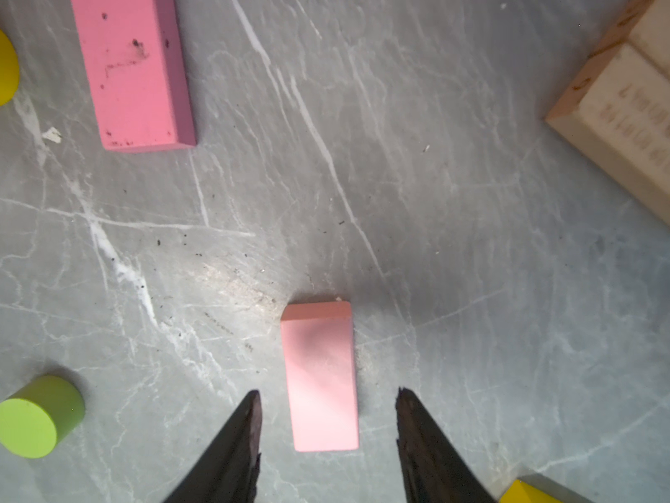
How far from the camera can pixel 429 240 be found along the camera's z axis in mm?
121

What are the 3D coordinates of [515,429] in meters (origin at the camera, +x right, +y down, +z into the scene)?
(0.088, 0.081, 0.141)

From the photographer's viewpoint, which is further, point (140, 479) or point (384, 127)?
point (140, 479)

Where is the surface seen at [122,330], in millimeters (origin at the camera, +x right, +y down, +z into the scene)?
(-101, 35, 133)

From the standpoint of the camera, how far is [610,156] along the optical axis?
10.3cm

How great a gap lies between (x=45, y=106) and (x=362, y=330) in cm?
16.0

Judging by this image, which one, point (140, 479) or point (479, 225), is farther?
point (140, 479)

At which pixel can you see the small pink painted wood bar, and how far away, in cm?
(320,379), 11.9 cm

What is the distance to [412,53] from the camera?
0.346 feet

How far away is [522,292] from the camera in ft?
0.413

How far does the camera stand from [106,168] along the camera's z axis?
0.116m

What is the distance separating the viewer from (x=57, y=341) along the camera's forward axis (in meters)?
0.135

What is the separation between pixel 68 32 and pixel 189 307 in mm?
113

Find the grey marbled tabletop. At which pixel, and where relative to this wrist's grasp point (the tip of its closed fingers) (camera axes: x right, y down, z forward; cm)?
(480, 195), offset (6.3, -7.0, 2.1)

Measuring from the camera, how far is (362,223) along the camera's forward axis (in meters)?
0.120

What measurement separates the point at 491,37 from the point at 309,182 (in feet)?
0.278

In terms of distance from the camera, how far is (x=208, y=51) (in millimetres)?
106

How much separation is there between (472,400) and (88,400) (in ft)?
0.627

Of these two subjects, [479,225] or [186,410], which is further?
[186,410]
